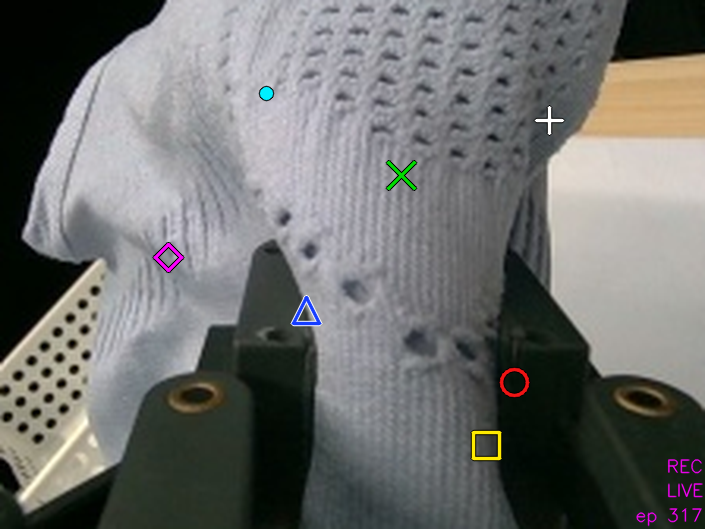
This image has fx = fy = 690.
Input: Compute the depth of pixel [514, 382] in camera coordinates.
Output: It's about 7.8 cm away.
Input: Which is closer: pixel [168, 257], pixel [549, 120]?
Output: Pixel [549, 120] is the nearer one.
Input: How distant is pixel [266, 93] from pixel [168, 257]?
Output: About 5.0 cm.
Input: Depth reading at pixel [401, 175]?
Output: Approximately 8.1 cm.
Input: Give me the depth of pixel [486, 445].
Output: It's about 8.0 cm away.
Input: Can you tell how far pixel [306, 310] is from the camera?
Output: 8.4 cm or so.
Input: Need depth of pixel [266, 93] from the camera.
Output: Depth: 8.6 cm.
